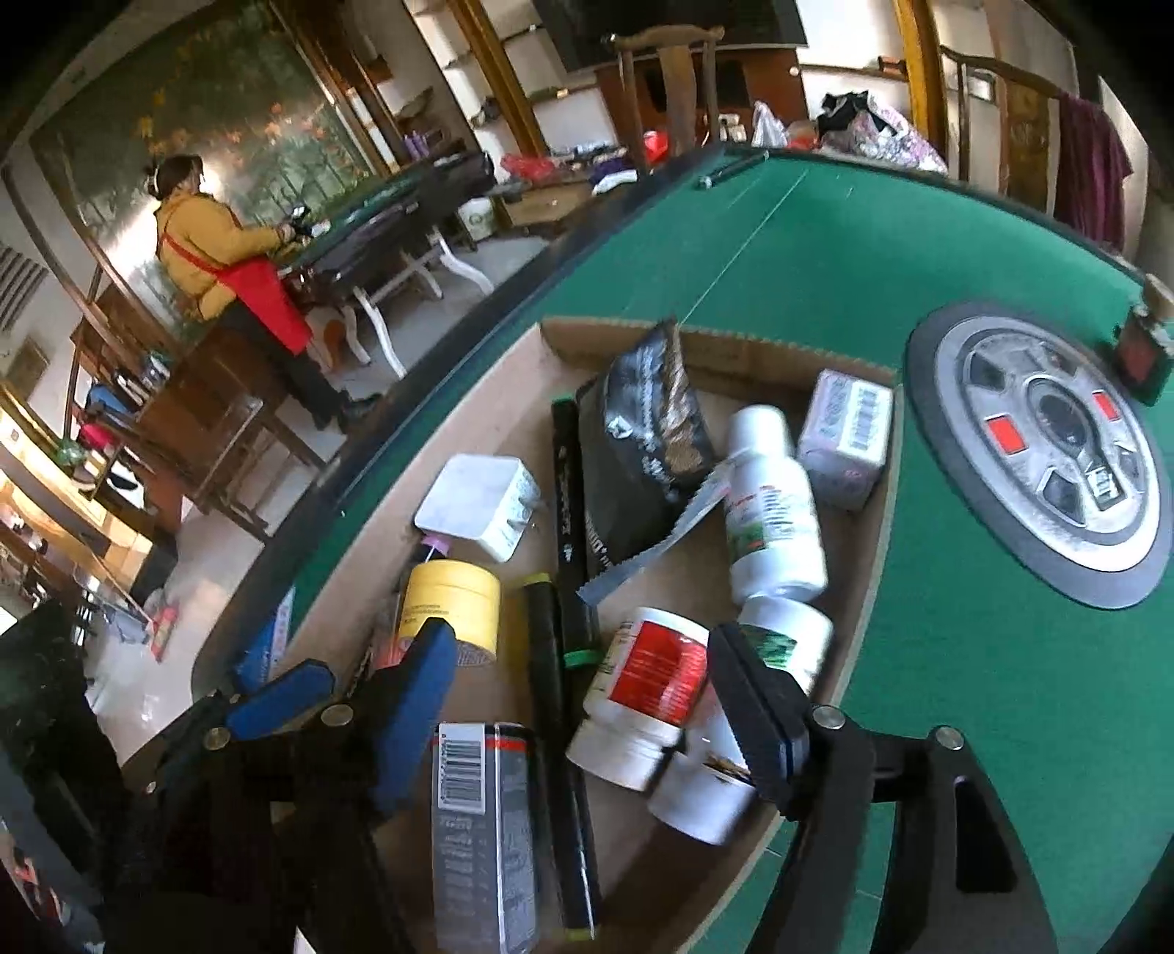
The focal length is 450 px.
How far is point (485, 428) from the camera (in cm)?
24.4
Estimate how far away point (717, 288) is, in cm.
27.9
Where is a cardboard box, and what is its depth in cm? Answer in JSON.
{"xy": [662, 882], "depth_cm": 11.2}
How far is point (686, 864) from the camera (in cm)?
11.3
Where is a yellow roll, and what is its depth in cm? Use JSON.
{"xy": [454, 591], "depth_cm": 16.0}
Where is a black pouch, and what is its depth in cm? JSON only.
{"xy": [646, 442], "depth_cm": 16.4}
